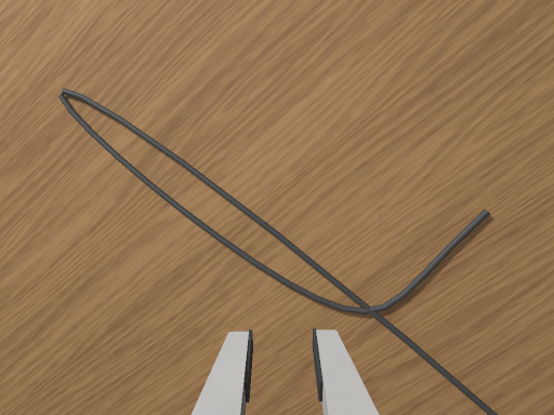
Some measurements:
(1) side-to-side offset of point (x=102, y=165) from fingertips
Report lengths in inches.
Solution: 4 in left, more or less.
(2) side-to-side offset of point (x=115, y=379) from fingertips
Report lengths in inches.
Solution: 4 in left, more or less.
(3) What is the two-direction offset between the gripper axis and point (x=345, y=109) (inches)?
Solution: Move the gripper 1 in right and 2 in up.
(4) How far to go forward till I'm level with point (x=115, y=379) (inches)?
Solution: 3 in in the pointing direction.
(5) Would a 2 in advance of the TCP along its approach vector fall short of point (x=102, y=165)? Reply YES or NO.
Solution: YES
